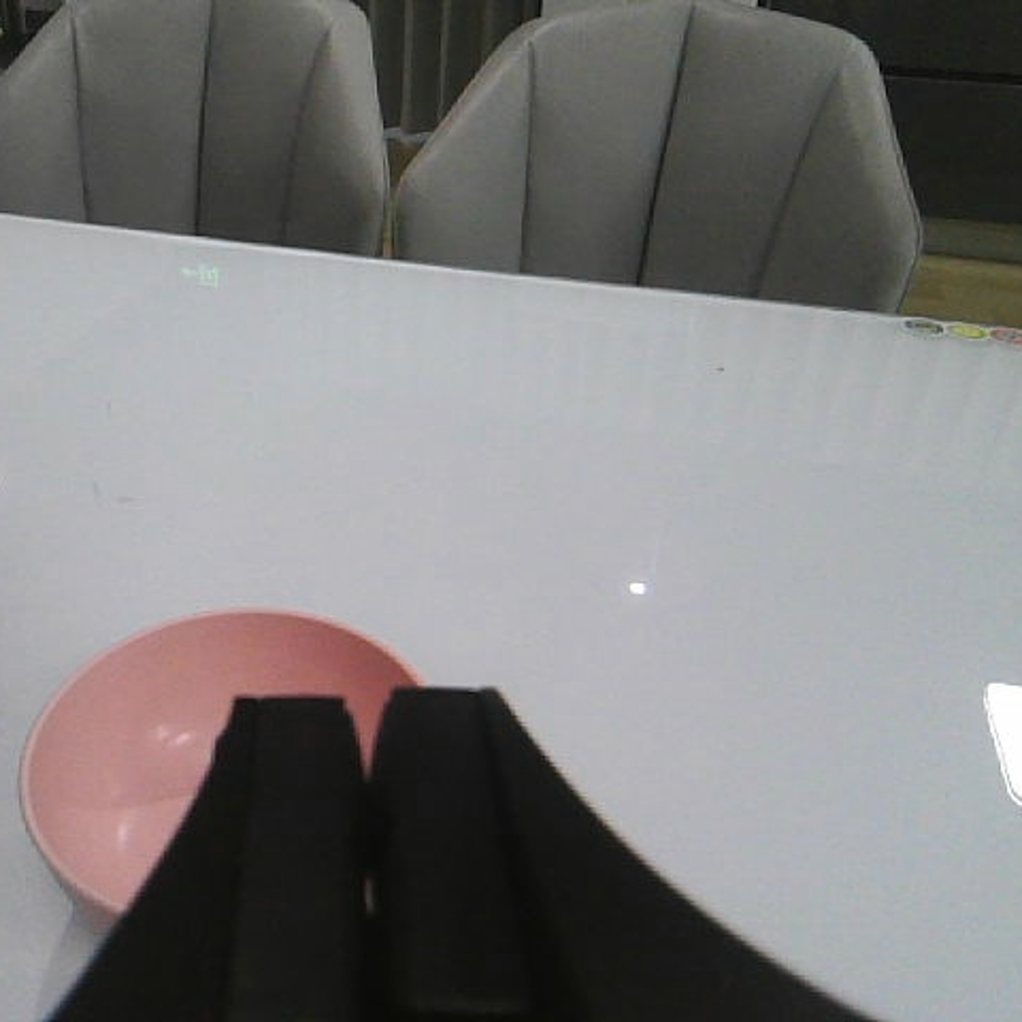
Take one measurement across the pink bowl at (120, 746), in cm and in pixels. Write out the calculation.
Physical span ≈ 12.9 cm
Opposite edges: (32, 834), (345, 628)
Span in pixels = √((345 − 32)² + (834 − 628)²) = 375 px
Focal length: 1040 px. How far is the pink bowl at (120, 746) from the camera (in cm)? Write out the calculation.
Depth = focal length × physical span ÷ span in pixels = 1040 × 12.9 ÷ 375 = 35.8 cm
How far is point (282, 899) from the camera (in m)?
0.083
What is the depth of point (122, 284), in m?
0.816
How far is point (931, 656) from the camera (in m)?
0.457
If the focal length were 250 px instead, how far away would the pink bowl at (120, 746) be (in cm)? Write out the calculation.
Depth = focal length × physical span ÷ span in pixels = 250 × 12.9 ÷ 375 = 8.6 cm
